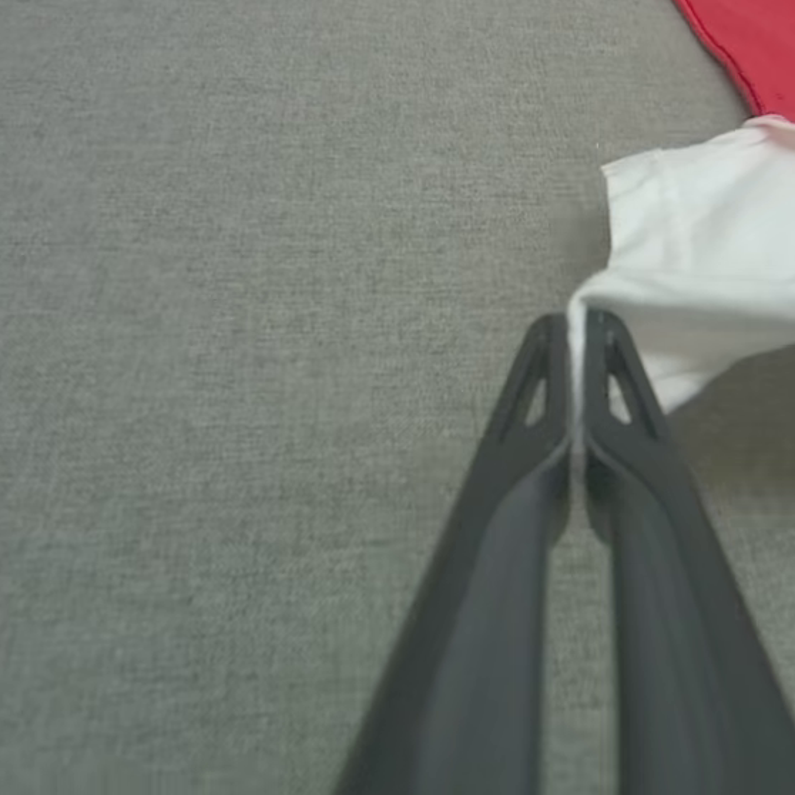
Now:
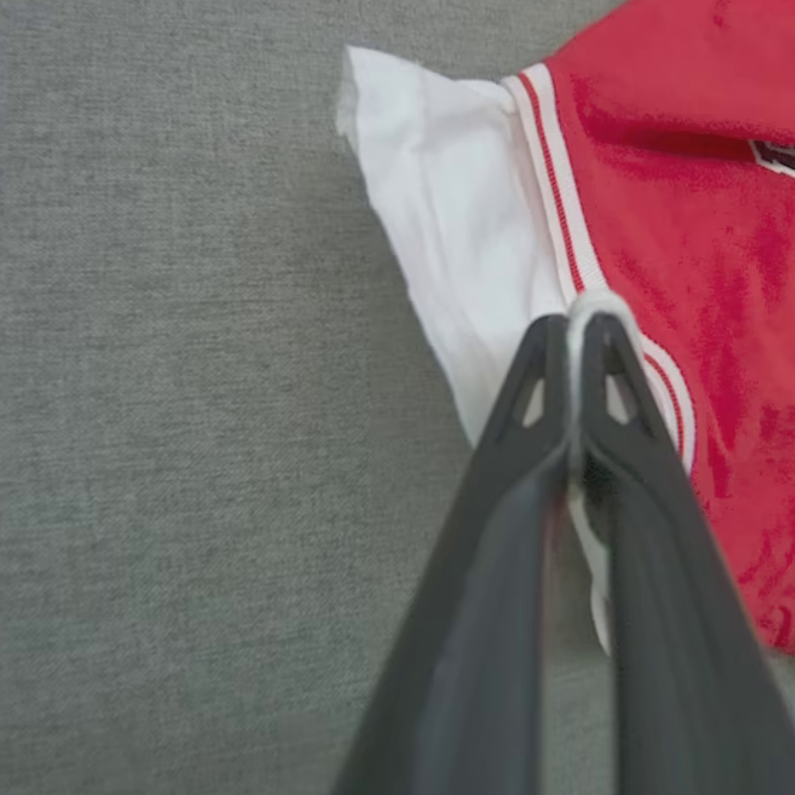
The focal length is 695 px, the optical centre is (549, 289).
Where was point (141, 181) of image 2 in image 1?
hidden
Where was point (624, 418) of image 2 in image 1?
on the gripper
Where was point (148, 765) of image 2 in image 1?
out of view
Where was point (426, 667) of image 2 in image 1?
on the gripper
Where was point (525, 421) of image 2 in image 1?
on the gripper
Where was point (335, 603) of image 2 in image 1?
out of view
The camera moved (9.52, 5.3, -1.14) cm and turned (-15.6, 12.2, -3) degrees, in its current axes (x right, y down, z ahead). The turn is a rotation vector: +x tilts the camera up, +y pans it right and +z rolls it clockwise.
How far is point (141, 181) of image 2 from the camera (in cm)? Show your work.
Match in image 1: hidden, so can't triangulate
Depth ≈ 17.0 cm
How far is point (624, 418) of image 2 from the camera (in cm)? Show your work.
Match in image 1: it moves with the camera, so can't triangulate
Depth ≈ 8.6 cm
